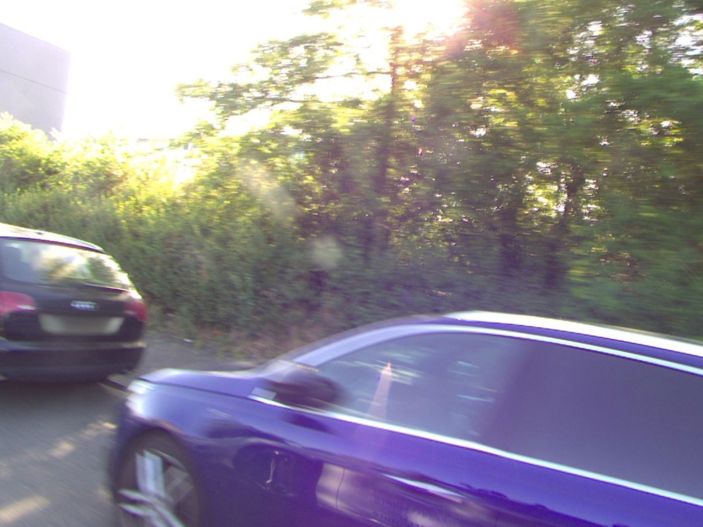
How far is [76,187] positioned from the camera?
1233 cm

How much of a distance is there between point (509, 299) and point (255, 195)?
4667 millimetres

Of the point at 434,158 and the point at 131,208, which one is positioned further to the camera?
the point at 131,208

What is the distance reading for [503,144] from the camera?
19.6 feet

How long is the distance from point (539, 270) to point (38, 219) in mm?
9306

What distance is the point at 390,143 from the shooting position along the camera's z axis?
6.54 metres

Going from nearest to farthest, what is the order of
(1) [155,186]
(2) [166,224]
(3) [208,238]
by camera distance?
(3) [208,238], (2) [166,224], (1) [155,186]

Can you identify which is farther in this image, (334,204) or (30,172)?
(30,172)

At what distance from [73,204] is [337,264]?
22.6ft

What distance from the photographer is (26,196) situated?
11.6 meters

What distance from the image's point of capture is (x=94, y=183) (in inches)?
484

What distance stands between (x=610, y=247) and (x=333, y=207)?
142 inches

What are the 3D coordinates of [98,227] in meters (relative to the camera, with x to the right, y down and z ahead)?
(-4.34, -0.60, 10.07)

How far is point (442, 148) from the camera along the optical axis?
628cm

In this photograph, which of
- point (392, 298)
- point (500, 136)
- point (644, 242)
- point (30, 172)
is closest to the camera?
point (644, 242)

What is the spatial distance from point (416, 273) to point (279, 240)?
2243mm

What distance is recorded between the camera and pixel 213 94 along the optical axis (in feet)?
25.6

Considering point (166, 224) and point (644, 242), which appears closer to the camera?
point (644, 242)

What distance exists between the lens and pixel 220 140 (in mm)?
8551

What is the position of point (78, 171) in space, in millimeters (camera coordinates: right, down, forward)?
(-5898, -1935, 12726)

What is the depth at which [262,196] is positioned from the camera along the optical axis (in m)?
8.89

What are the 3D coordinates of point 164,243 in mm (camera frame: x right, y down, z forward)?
(-2904, -304, 9056)

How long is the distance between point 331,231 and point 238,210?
54.0 inches
